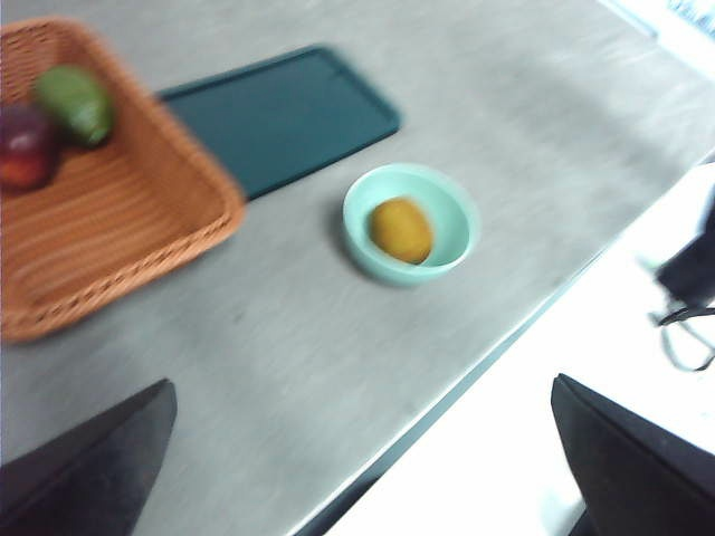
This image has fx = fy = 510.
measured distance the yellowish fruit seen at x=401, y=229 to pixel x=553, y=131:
34 cm
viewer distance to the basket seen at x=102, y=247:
41 cm
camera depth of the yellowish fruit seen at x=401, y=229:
45 cm
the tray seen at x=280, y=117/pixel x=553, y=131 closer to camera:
The tray seen at x=280, y=117
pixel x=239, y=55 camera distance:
61 cm
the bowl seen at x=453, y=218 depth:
49 cm
